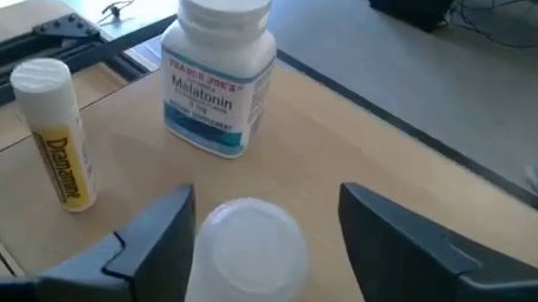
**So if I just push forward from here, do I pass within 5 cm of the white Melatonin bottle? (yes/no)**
Yes.

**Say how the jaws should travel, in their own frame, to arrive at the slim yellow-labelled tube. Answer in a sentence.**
The slim yellow-labelled tube is 7.7 cm left, 0.2 cm up and 3.6 cm forward.

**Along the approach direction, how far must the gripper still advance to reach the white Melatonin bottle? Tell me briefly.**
Roughly 6.7 cm ahead of the tips.

